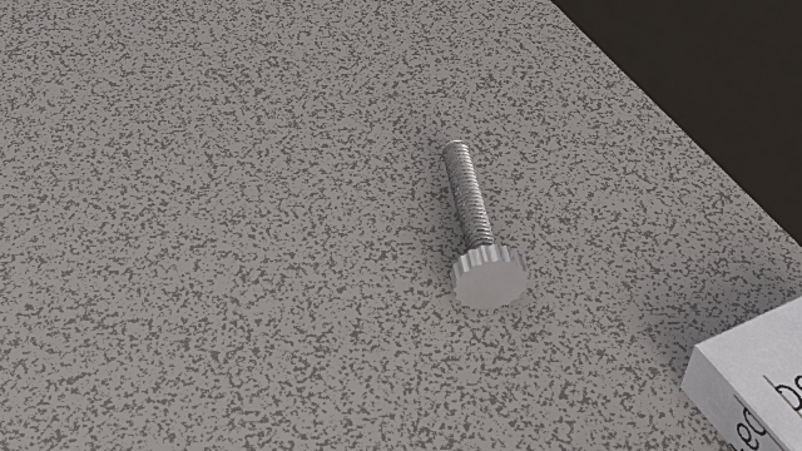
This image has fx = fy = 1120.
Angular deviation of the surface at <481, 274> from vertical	0 deg
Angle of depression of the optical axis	46 deg
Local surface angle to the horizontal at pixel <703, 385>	90 deg
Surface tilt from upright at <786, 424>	90 deg
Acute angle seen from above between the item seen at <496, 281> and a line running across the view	82 deg
